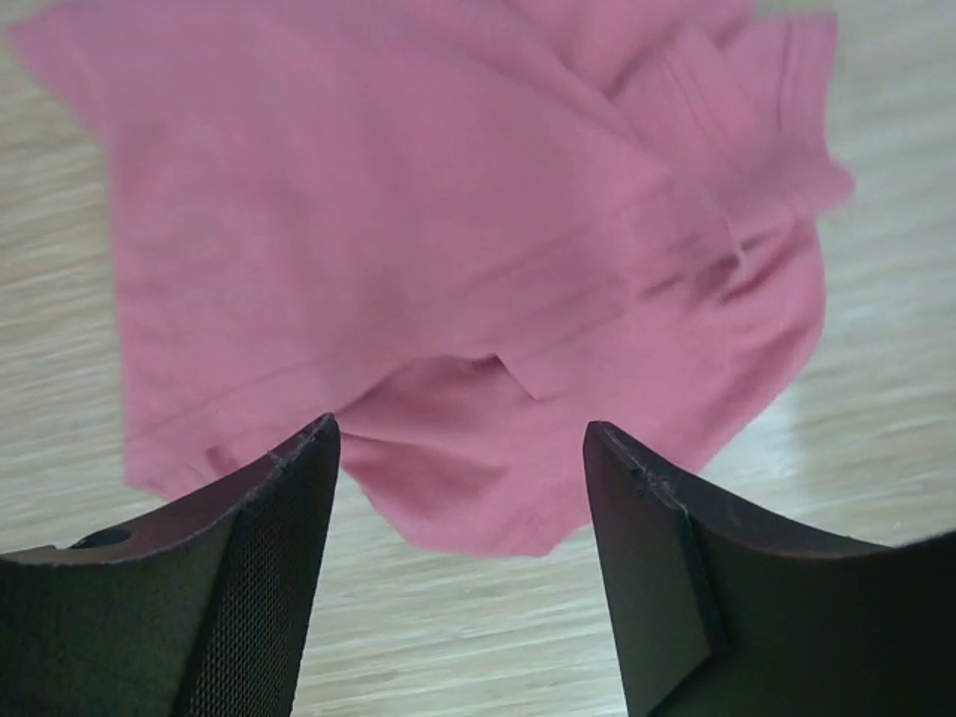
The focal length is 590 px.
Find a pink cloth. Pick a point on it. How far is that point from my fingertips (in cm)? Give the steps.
Where the fingertips would meet: at (466, 433), depth ≈ 14.9 cm
Pink cloth: at (469, 227), depth ≈ 22.1 cm
Forward = object depth − fingertip depth = 22.1 − 14.9 = 7.2 cm
Right of the fingertips ≈ 0.0 cm
Down from the fingertips ≈ -6.9 cm
Total distance = √(forward² + right² + down²) = √(7.2² + 0.0² + (-6.9)²) = 10.0 cm
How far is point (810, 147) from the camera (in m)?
0.259
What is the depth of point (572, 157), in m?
0.219
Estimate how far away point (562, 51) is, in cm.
25.7
